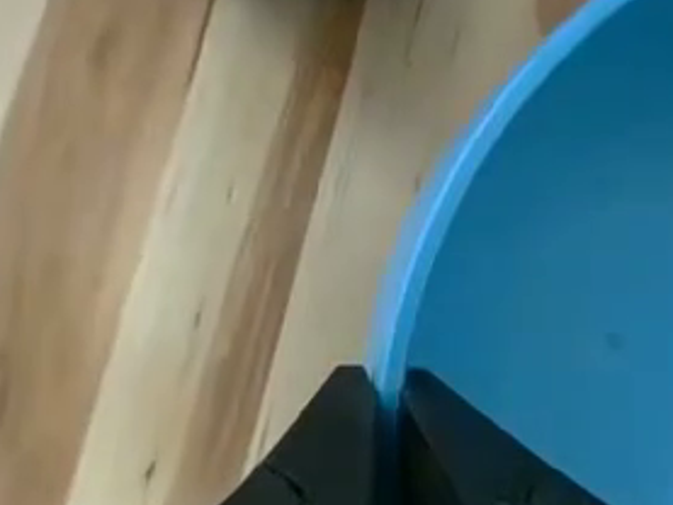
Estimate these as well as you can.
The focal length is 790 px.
<question>What's the z-distance of the spot at pixel column 6, row 110 from the camera? Use centimetres. Reply in plain English.</question>
<answer>I'd estimate 20.8 cm.</answer>
<question>What's the z-distance of the spot at pixel column 251, row 74 from the camera? Use centimetres. Reply in plain English.</question>
<answer>I'd estimate 23.1 cm.</answer>
<question>What's the z-distance of the spot at pixel column 513, row 47 from the camera? Use centimetres. Reply in plain English.</question>
<answer>I'd estimate 26.2 cm.</answer>
<question>What's the z-distance of the spot at pixel column 295, row 219 from the camera? Use centimetres. Reply in plain English.</question>
<answer>I'd estimate 23.1 cm.</answer>
<question>What's the z-distance of the spot at pixel column 586, row 241 from the camera? Use centimetres. Reply in plain English.</question>
<answer>I'd estimate 14.2 cm.</answer>
